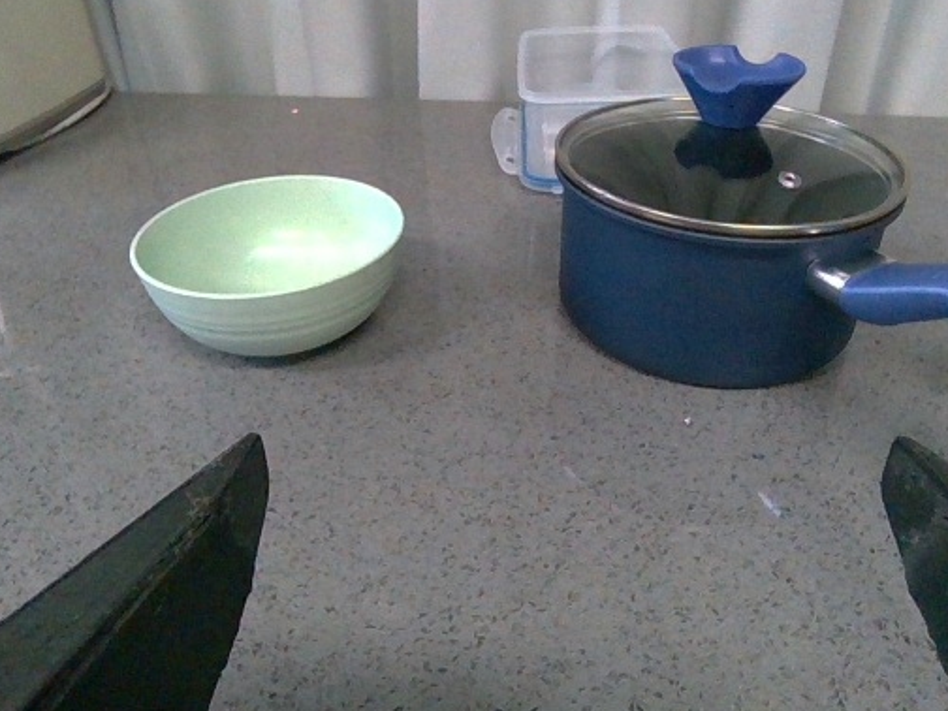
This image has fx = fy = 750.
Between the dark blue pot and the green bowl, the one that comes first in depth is the dark blue pot.
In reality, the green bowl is one hundred twenty-four millimetres wide.
